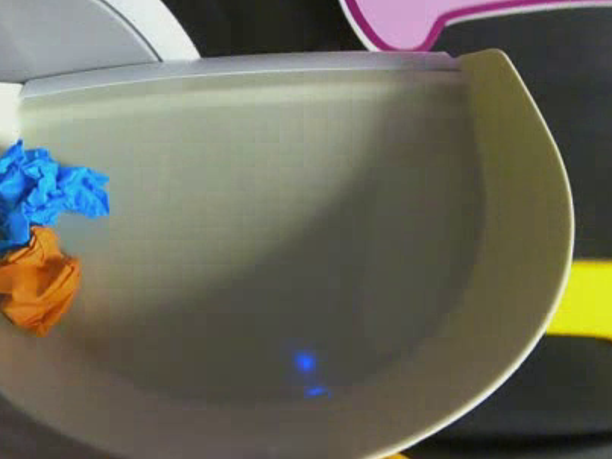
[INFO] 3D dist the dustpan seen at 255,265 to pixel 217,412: 56 millimeters
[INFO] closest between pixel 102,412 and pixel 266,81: pixel 102,412
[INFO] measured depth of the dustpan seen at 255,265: 160 millimeters
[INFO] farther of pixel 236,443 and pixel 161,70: pixel 161,70
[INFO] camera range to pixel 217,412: 139 millimeters
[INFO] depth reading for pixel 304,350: 153 millimeters
